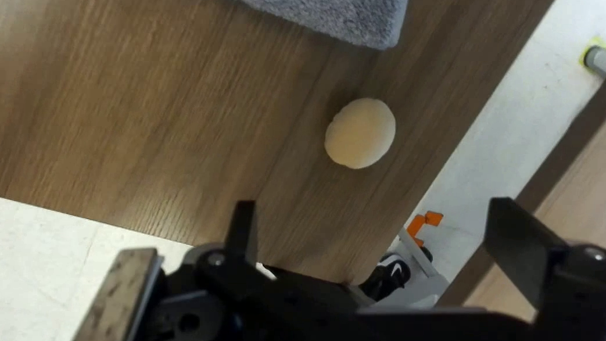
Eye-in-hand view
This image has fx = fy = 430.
The potato located at (360, 133) is at a depth of twelve inches.
In the real scene, the potato located at (360, 133) and the spot at (516, 51) are separated by six inches, point to point.
Of the spot at (128, 43) and the spot at (516, 51), the camera is closer to the spot at (128, 43).
The camera sees the spot at (409, 142) at a depth of fourteen inches.
The image puts the spot at (358, 49) at a depth of twelve inches.
The spot at (575, 25) sits deeper in the scene than the spot at (329, 120), by thirty-two inches.
The distance from the camera to the spot at (379, 2) is eleven inches.
